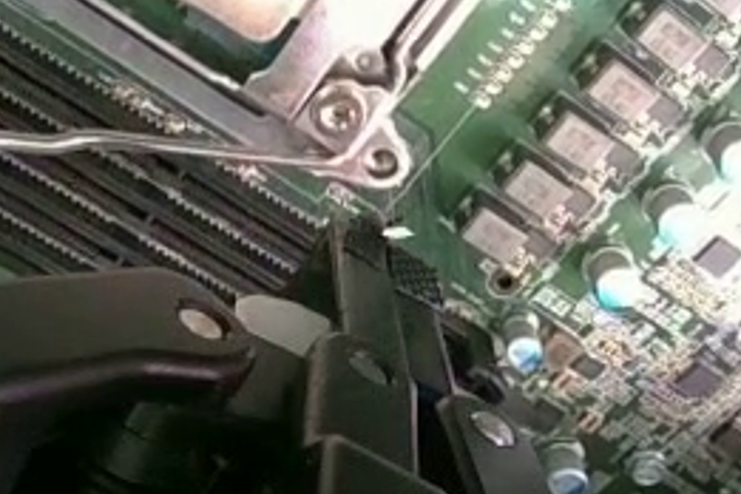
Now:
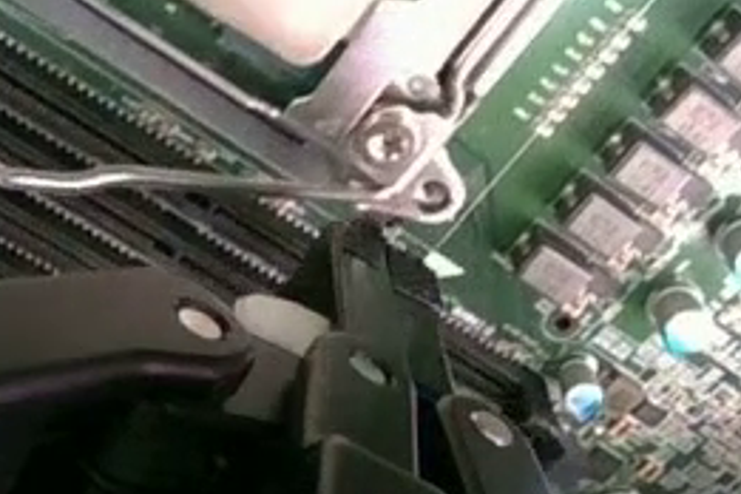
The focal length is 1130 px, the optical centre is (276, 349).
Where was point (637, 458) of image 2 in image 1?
[578, 410]
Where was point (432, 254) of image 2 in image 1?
[386, 220]
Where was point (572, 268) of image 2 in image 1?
[509, 228]
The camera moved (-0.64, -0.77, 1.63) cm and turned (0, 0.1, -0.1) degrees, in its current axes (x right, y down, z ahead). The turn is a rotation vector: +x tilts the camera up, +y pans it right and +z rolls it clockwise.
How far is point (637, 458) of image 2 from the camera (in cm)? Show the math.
Match in image 1: (578, 410)
Lens distortion: small
Without the rotation = (578, 410) rotated by (0, -0.1, 0.1) degrees = (576, 410)
Shift in x = 576 - 637 = -61 px
Pixels from centre = 576 - 276 = 300 px
Depth = (focal length * move right - pixels from centre * move ahead) / shift = (1130 * (-0.64) - 300 * 1.63) / (-61) = (-723.2 - 489) / (-61) = -1212.2 / (-61) = 19.9 cm
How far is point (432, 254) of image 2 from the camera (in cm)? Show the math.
Match in image 1: (386, 220)
Lens distortion: small
Without the rotation = (386, 220) rotated by (0, -0.1, 0.1) degrees = (384, 220)
Shift in x = 384 - 432 = -48 px
Pixels from centre = 384 - 276 = 108 px
Depth = (focal length * move right - pixels from centre * move ahead) / shift = (1130 * (-0.64) - 108 * 1.63) / (-48) = (-723.2 - 176.04) / (-48) = -899.24 / (-48) = 18.7 cm
